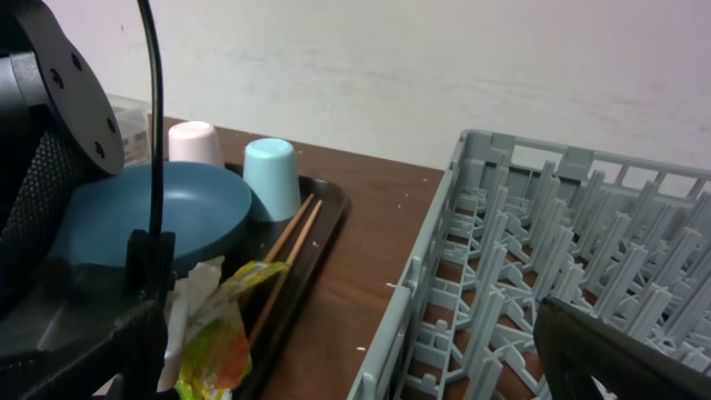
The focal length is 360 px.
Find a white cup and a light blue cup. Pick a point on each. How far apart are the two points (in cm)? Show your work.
White cup: at (193, 142), depth ≈ 44.1 cm
Light blue cup: at (270, 173), depth ≈ 40.5 cm
Difference across the image ≈ 11.0 cm
Depth difference = 44.1 - 40.5 = 3.6 cm
Total distance = sqrt(difference across the image^2 + depth difference^2) = sqrt(11.0^2 + 3.6^2) = 11.6 cm
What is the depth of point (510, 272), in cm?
35.9
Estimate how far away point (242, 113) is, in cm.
70.1
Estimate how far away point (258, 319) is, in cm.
30.2
